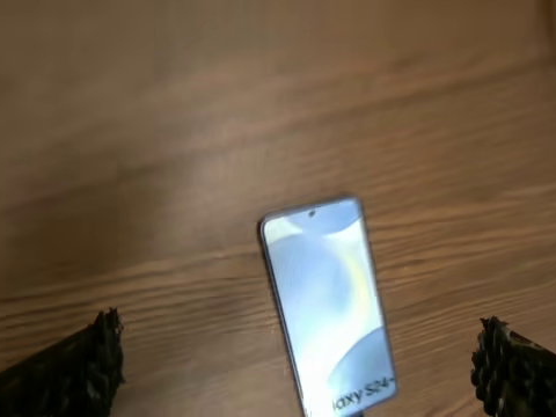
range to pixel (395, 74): 28.3 cm
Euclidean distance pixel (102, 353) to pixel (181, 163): 16.5 cm
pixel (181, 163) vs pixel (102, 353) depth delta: 15.1 cm
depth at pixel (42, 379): 7.2 cm
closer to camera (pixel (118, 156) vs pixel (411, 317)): pixel (118, 156)
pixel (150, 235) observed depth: 23.8 cm
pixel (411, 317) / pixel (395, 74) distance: 19.1 cm
